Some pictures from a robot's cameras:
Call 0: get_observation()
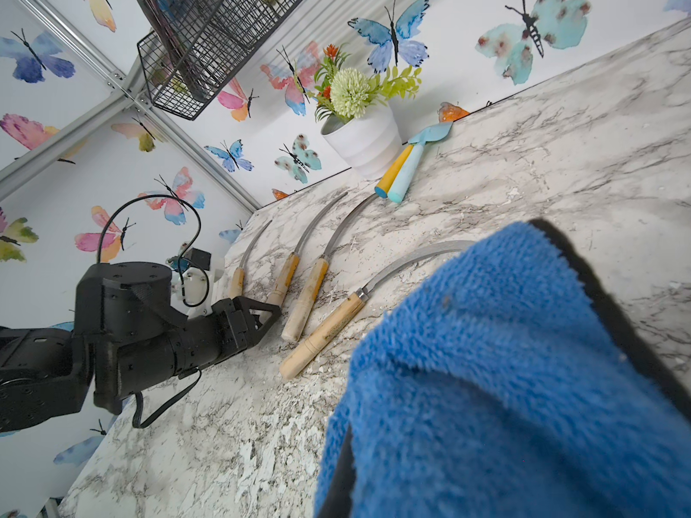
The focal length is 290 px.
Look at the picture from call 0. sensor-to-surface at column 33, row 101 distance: 65.4 centimeters
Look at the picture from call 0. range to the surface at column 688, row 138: 22.2 centimeters
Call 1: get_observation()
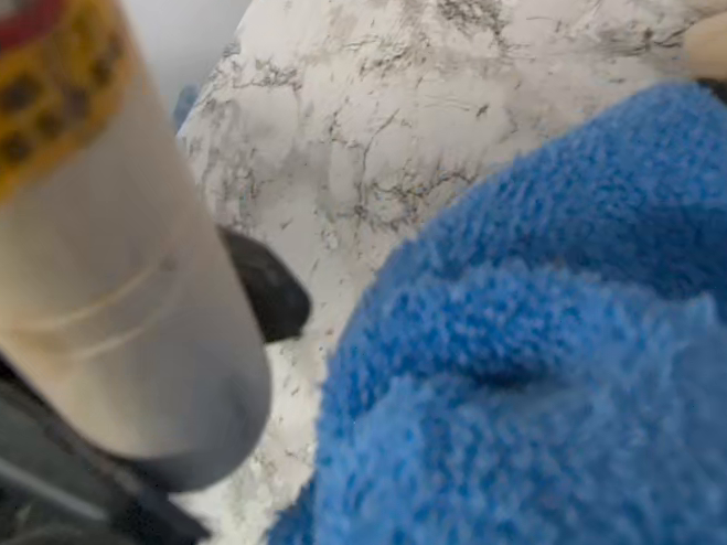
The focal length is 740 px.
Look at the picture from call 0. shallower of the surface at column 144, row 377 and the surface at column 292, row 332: The surface at column 144, row 377
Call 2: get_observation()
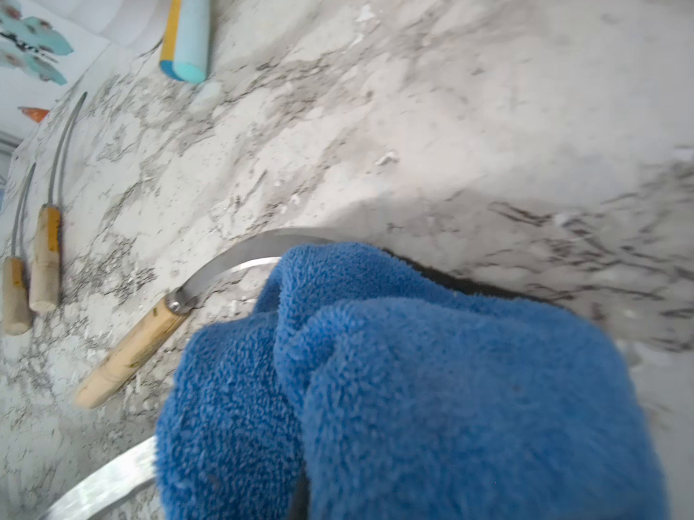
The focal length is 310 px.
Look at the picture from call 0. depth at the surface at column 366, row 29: 48.1 centimeters
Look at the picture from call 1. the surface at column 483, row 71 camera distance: 35.1 centimeters
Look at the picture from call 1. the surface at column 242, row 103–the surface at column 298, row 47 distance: 6.9 centimeters
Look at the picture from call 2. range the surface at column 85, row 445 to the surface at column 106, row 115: 33.9 centimeters
